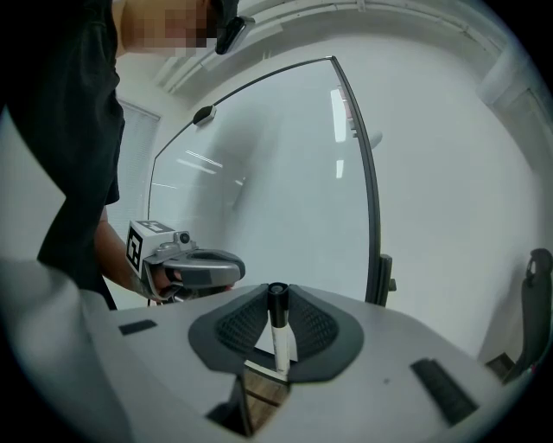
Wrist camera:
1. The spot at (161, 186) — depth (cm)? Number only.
62.0
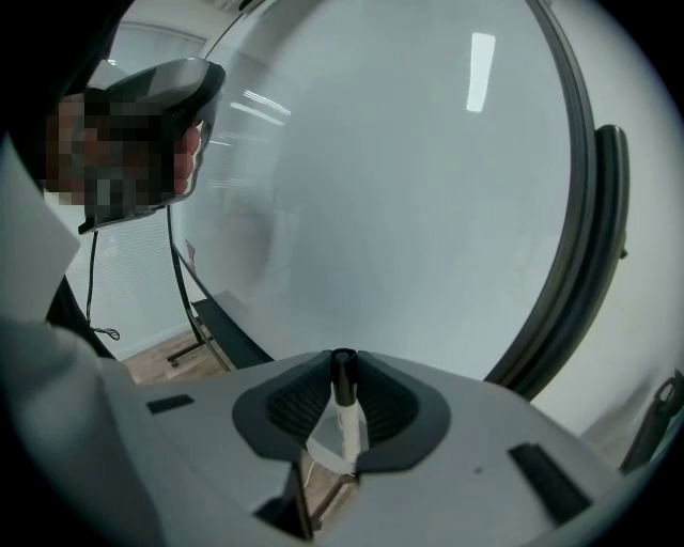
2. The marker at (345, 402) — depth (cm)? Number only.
10.2
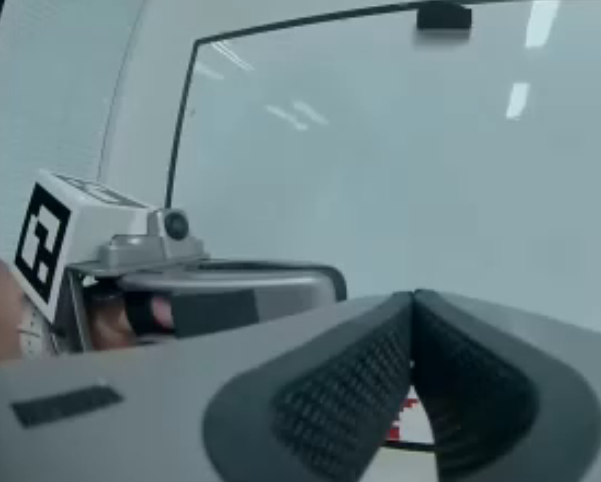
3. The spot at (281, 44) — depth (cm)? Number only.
74.3
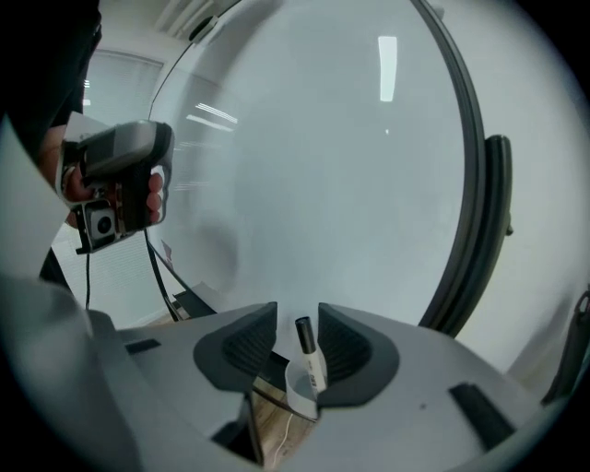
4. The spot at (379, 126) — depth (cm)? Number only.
9.0
